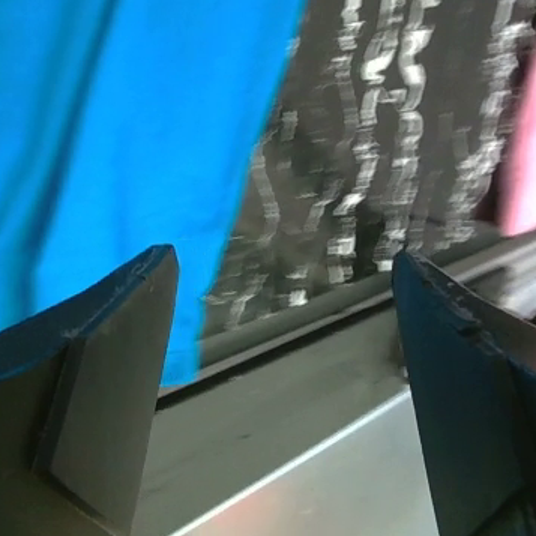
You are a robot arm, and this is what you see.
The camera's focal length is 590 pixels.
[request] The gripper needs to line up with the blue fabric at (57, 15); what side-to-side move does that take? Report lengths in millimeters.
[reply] It's 101mm to the left.
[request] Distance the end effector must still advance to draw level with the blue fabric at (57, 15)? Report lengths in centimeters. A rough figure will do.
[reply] That'd be 14cm.
